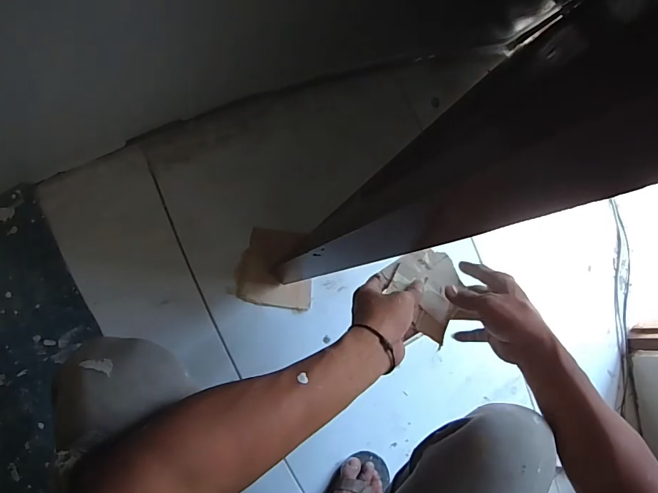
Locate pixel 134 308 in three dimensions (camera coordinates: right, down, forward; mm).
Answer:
(-298, 97, 625)

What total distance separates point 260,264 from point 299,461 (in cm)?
33.6

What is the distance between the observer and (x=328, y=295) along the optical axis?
72.0 cm

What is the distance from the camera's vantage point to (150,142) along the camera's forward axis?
674mm

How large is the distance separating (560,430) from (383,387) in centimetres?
38.1

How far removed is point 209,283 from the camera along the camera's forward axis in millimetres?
669

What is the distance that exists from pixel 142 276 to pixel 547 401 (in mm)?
581

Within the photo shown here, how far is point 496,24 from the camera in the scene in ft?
3.112

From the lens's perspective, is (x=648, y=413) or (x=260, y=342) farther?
(x=648, y=413)

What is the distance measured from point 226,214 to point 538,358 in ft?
1.650

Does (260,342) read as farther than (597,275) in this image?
No

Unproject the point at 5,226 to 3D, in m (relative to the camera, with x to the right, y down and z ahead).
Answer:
(-0.517, -0.028, 0.566)

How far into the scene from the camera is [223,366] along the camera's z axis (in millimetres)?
658

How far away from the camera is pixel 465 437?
378 mm

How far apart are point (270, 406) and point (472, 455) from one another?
19.4cm

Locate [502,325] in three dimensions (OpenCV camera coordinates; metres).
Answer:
(0.187, 0.086, 0.447)

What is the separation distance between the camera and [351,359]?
0.401m

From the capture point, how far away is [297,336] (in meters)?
0.695

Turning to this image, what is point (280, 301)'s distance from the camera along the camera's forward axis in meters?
0.690

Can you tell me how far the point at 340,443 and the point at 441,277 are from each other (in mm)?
356
